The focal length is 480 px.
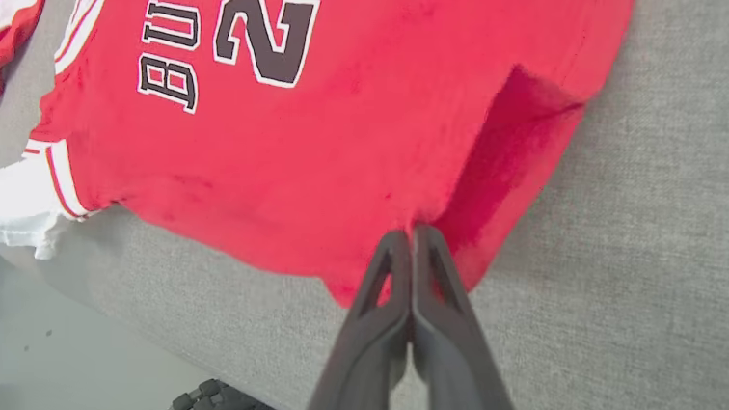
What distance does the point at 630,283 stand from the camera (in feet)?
0.461

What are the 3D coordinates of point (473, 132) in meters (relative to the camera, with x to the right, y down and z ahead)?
(0.039, -0.025, 0.165)

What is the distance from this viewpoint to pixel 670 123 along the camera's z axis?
13.4 cm

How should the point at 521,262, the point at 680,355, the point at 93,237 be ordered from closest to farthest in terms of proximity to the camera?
1. the point at 680,355
2. the point at 521,262
3. the point at 93,237

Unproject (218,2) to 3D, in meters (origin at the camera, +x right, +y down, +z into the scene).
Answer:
(-0.082, -0.114, 0.265)

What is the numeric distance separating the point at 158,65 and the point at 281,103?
0.118 meters

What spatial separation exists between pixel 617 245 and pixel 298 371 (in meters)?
0.154

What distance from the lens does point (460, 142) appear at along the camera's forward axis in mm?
168

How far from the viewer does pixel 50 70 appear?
43.4 cm

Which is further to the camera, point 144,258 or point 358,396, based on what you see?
point 144,258

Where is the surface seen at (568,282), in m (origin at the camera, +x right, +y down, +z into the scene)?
(0.066, 0.025, 0.152)

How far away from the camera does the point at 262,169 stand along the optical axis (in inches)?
9.01

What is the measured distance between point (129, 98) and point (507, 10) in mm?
248

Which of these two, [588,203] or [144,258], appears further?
[144,258]

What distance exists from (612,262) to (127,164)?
0.268 m

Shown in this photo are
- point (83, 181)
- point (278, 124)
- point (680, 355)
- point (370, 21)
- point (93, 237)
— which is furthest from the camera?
point (93, 237)

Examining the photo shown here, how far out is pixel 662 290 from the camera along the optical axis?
135 mm

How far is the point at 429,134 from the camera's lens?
17.6 cm

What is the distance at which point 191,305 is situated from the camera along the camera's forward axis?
0.292m

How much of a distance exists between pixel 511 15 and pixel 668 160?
0.070 meters

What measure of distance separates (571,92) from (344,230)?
10.0 centimetres

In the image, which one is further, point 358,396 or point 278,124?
point 278,124

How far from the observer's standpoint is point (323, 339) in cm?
21.6
